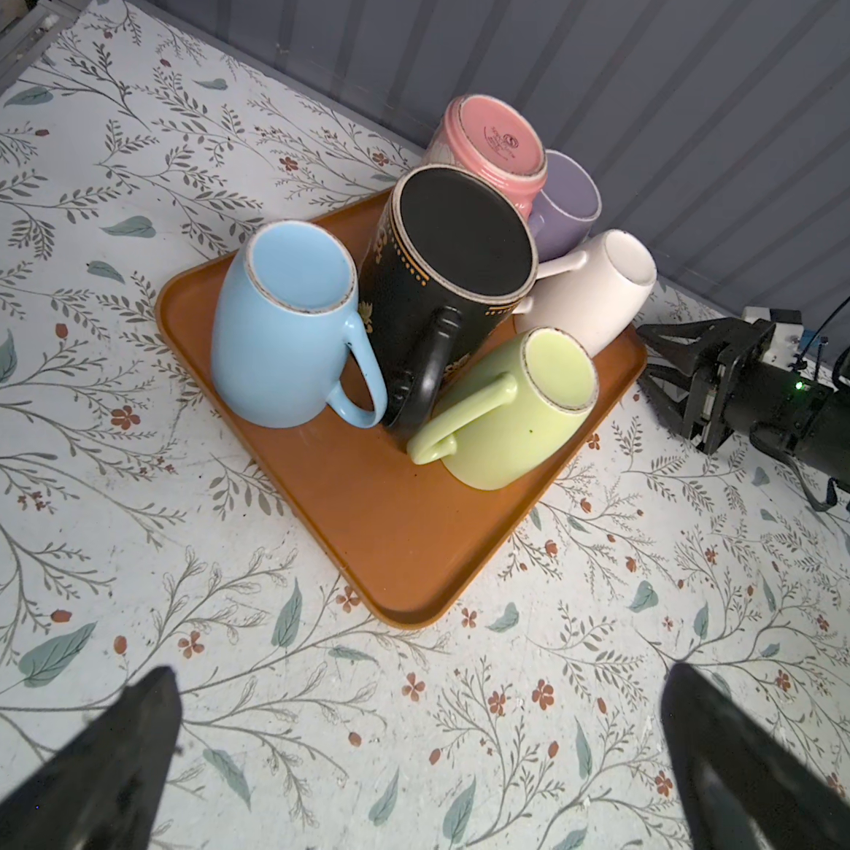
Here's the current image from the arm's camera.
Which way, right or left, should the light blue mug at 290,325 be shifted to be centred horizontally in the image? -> Right
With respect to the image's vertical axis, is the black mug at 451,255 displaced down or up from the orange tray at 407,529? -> Up
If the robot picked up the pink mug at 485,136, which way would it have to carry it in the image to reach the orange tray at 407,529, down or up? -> Down
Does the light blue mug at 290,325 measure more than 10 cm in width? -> No
